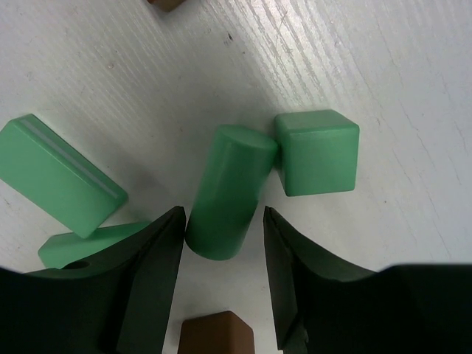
1. If the green cube at (x=317, y=151) and the brown block at (x=216, y=335) were slid sideways until both sat on one line of sight from the camera, which would block the view of the other, the green cube at (x=317, y=151) or the brown block at (x=216, y=335)?
A: the green cube
B: the brown block
A
2. If this photo were rotated 180 degrees, would the green cube at (x=317, y=151) end up left of centre?
A: no
B: yes
B
3. If the green cube at (x=317, y=151) rolls and bumps the green cylinder at (x=230, y=192), does the green cylinder at (x=230, y=192) get pushed left or right as the camera sees it?
A: right
B: left
B
4. If a level laser beam moves upward across the image from its bottom, which of the brown block at (x=216, y=335) or the green cylinder at (x=230, y=192) does it cross first?
A: the brown block
B: the green cylinder
A
